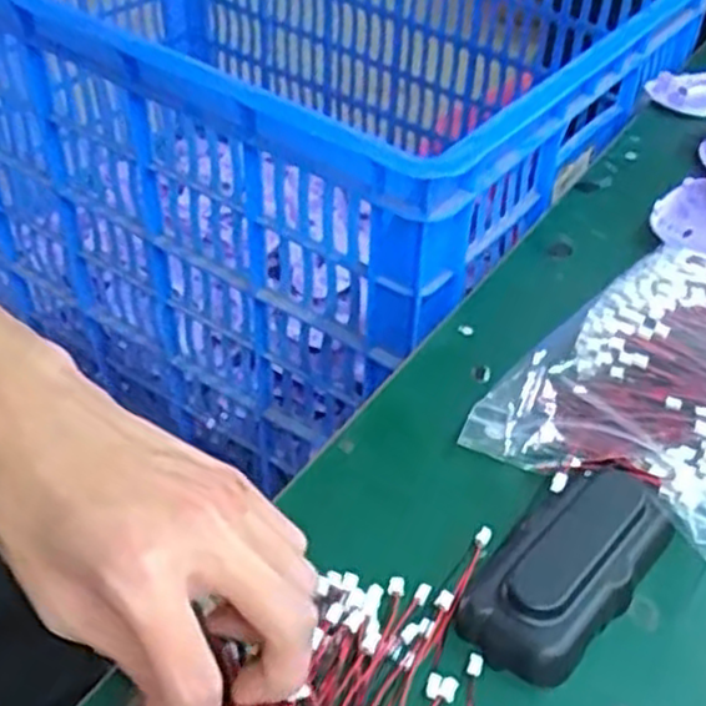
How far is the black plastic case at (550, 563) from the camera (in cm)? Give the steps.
Edge pixels: (644, 481), (487, 664)
Physical size ≈ 10.0 cm
Apparent size = √((644 − 487)² + (664 − 481)²) = 241 px
Focal length ≈ 900 px
Depth = focal length × physical size / apparent size = 900 × 10.0 / 241 = 37.3 cm
